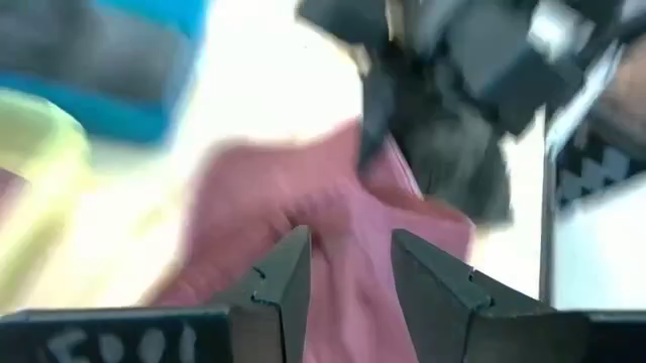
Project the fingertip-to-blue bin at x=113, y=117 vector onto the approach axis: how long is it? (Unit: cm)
17.8

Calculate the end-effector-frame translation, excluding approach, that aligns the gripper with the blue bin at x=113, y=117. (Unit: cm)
left by 18.9, then up by 1.6

